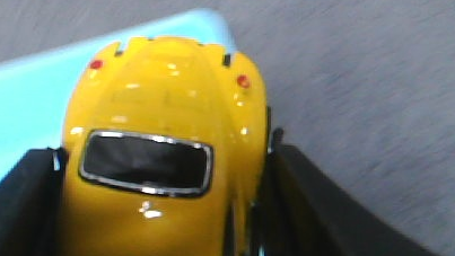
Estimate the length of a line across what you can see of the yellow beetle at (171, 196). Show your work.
Actual size: about 3.9 cm
Edges: (64, 190), (252, 202)
Size in the image = sqrt((252 - 64)^2 + (202 - 190)^2) = 188 px
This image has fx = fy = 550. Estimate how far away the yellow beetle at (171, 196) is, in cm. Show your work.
Distance from the camera = focal length * actual size / size in the image = 550 * 3.9 / 188 = 11.4 cm
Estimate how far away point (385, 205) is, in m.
0.341
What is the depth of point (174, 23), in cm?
30.4
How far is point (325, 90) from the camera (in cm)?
38.0
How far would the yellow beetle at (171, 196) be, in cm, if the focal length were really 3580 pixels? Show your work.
Distance from the camera = focal length * actual size / size in the image = 3580 * 3.9 / 188 = 74.3 cm
